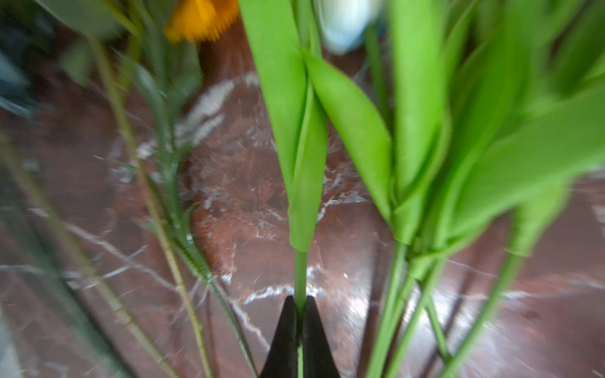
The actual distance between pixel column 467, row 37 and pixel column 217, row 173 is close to fourteen centimetres.
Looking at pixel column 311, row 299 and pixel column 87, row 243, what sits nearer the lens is pixel column 311, row 299.
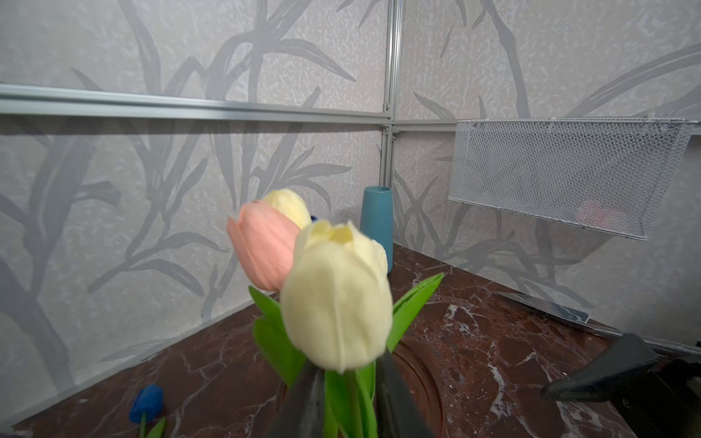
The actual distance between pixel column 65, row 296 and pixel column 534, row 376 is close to seventy-five centimetres.
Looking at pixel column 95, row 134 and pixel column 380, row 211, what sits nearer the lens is pixel column 95, row 134.
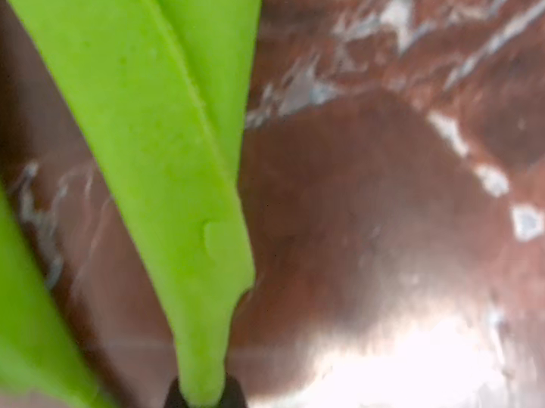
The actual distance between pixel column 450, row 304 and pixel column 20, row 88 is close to nine centimetres.
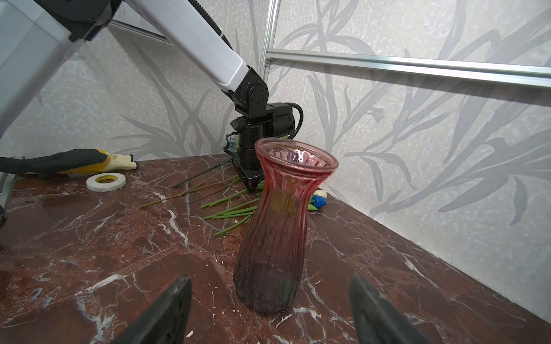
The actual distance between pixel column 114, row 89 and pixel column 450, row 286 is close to ninety-five centimetres.
